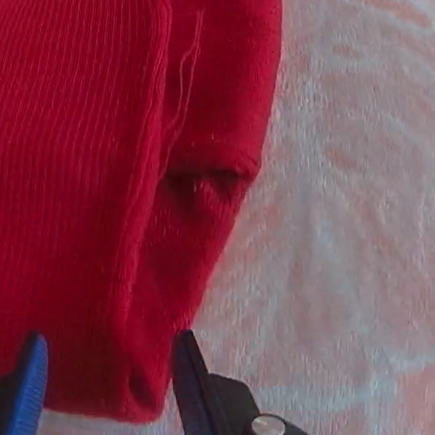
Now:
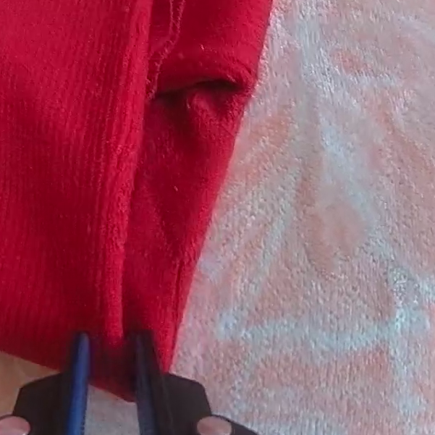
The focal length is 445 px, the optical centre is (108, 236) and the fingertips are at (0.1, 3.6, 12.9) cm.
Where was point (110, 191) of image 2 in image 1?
[122, 244]
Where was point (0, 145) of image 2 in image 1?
[1, 193]
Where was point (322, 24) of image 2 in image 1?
[318, 118]
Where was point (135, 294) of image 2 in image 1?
[134, 351]
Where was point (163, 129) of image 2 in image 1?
[167, 207]
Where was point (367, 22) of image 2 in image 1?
[358, 120]
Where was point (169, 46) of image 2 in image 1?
[178, 128]
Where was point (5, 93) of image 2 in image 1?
[5, 141]
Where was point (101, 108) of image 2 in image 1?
[119, 162]
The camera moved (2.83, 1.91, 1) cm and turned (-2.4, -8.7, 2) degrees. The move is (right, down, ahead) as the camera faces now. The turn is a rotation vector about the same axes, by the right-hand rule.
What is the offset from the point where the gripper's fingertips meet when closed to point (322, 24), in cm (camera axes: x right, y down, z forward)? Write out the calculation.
In image 1: (318, 118)
Lens distortion: too large to triangulate
Depth ≈ 13.2 cm
Right of the camera ≈ 7.6 cm
Down from the camera ≈ -7.6 cm
Offset = (right, down, depth) - fingertips = (7.6, -7.6, 13.2) - (0.1, 3.6, 12.9) = (7.5, -11.2, 0.3) cm
Between the fingers? no
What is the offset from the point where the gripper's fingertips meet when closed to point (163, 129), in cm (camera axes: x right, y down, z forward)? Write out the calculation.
In image 1: (167, 207)
Lens distortion: small
With the camera's turn undone = (167, 207) rotated by (2.4, 8.7, -2) degrees = (237, 184)
Shift in x = 237 - 163 = 74 px
Pixels from centre = 237 - 108 = 129 px
Depth = (focal length × move right - pixels from centre × move ahead) / shift = (445 × 2.83 - 129 × 1) / 74 = (1259.35 - 129) / 74 = 1130.35 / 74 = 15.3 cm
Right of the camera = (x - centre x) × depth / focal length = (163 - 108) × 15.3 / 445 = 1.9 cm
Down from the camera = (y - centre y) × depth / focal length = (129 - 236) × 15.3 / 445 = -3.7 cm
Offset = (right, down, depth) - fingertips = (1.9, -3.7, 15.3) - (0.1, 3.6, 12.9) = (1.8, -7.3, 2.4) cm
Between the fingers? no
